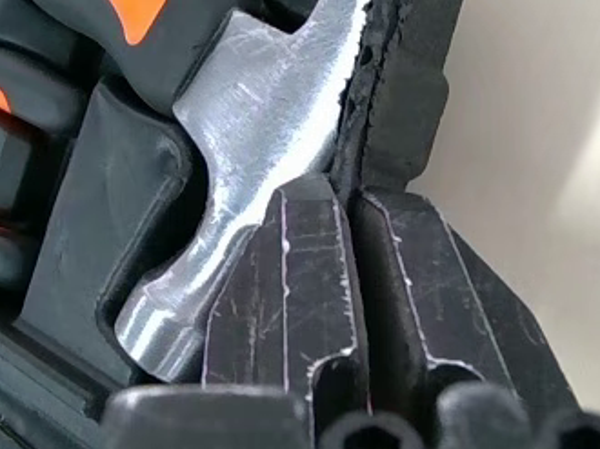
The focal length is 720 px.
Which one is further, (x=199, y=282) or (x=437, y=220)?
(x=199, y=282)

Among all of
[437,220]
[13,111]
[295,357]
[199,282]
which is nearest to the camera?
[295,357]

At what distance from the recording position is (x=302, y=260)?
75 millimetres

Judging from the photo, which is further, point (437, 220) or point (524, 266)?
point (524, 266)

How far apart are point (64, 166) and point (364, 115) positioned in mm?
85

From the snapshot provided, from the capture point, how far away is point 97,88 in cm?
14.4

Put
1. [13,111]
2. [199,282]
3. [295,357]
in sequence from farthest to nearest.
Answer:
[13,111] > [199,282] > [295,357]

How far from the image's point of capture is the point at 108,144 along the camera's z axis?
0.142 m

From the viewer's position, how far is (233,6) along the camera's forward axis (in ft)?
0.405

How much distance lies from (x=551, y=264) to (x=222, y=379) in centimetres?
8.0

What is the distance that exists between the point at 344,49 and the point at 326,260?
3.8 cm

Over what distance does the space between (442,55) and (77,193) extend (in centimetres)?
7.9

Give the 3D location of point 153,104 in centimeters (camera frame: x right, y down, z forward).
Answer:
(-2.7, -2.2, 13.2)

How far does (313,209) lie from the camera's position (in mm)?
88

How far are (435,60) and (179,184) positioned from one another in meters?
0.052

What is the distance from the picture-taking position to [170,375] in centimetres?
12.3

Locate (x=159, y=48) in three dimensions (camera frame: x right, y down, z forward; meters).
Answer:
(-0.026, -0.032, 0.129)

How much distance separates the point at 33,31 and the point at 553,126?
0.113 meters

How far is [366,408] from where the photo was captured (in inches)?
2.65

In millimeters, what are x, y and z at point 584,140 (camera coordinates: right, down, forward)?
(51, -15, 130)

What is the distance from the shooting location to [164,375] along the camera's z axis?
0.123 metres

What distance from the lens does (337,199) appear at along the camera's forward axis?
9.2 cm

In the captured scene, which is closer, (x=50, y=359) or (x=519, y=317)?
(x=519, y=317)
